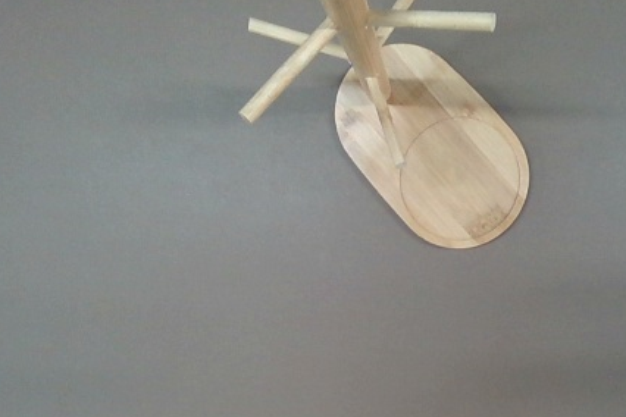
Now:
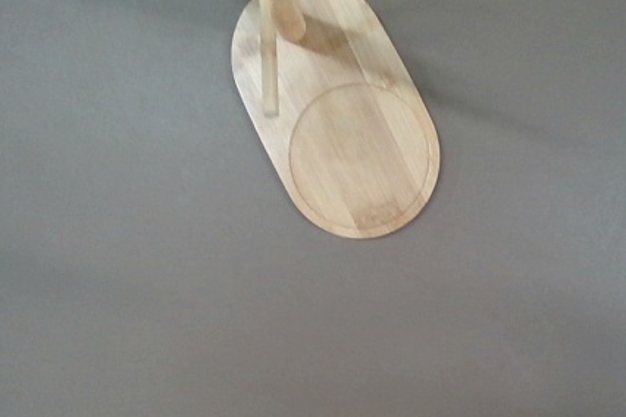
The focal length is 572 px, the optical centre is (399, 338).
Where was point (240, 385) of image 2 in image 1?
[404, 398]
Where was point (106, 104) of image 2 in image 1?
[248, 197]
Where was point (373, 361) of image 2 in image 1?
[513, 349]
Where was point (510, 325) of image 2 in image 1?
[625, 285]
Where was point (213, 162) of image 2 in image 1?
[341, 218]
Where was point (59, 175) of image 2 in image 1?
[223, 264]
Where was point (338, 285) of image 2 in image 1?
[467, 291]
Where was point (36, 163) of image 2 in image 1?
[204, 260]
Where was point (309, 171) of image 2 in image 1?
[421, 202]
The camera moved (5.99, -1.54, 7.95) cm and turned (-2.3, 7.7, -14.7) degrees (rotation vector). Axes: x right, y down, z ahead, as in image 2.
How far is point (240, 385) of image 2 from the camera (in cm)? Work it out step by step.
Match in image 1: (404, 398)
Lens distortion: small
Without the rotation = (404, 398) rotated by (2.3, -7.7, 14.7) degrees = (315, 365)
Parallax in x = 315 - 240 = 75 px
Pixels from centre = 315 - 399 = -84 px
Depth = (focal length · move right - pixels from centre · move ahead) / parallax = (572 · 5.99 - (-84) · 7.95) / 75 = (3426.28 - (-667.8)) / 75 = 4094.08 / 75 = 54.6 cm
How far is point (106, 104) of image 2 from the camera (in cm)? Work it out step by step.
Match in image 1: (248, 197)
Lens distortion: small
Without the rotation = (248, 197) rotated by (2.3, -7.7, 14.7) degrees = (208, 120)
Parallax in x = 208 - 106 = 102 px
Pixels from centre = 208 - 399 = -191 px
Depth = (focal length · move right - pixels from centre · move ahead) / parallax = (572 · 5.99 - (-191) · 7.95) / 102 = (3426.28 - (-1518.45)) / 102 = 4944.73 / 102 = 48.5 cm
